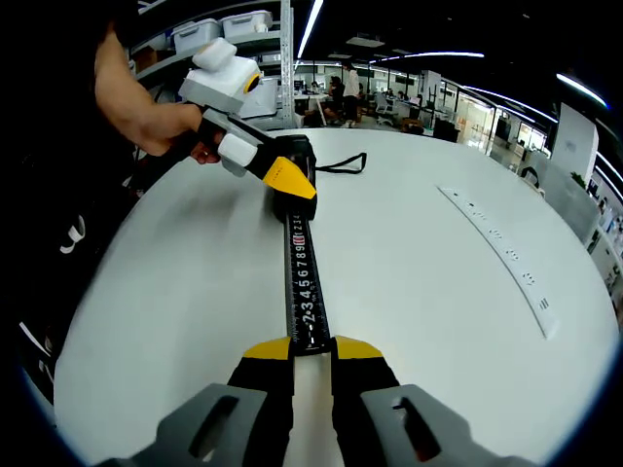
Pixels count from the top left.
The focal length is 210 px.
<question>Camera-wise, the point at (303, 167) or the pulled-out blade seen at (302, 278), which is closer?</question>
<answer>pulled-out blade seen at (302, 278)</answer>
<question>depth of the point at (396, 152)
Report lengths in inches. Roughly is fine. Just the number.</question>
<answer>17</answer>
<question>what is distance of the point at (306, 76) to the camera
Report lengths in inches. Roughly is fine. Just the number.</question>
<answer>166</answer>
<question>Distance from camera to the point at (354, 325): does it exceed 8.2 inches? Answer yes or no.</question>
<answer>No.</answer>
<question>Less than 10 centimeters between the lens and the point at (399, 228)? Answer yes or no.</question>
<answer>No.</answer>
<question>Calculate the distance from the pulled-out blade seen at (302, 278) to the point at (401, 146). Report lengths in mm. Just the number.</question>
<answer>503</answer>
